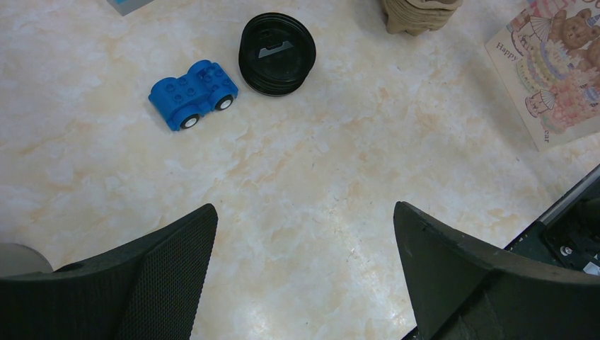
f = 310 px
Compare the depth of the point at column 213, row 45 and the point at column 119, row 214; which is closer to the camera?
The point at column 119, row 214
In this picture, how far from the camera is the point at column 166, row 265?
95 millimeters
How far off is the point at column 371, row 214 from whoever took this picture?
394 millimeters
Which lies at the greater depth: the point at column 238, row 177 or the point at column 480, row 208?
The point at column 480, row 208
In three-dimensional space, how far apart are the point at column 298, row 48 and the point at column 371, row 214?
233 millimeters
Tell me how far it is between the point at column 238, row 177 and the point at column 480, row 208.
342 millimeters
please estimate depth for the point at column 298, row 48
389 millimeters
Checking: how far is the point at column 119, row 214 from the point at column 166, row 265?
280 millimeters
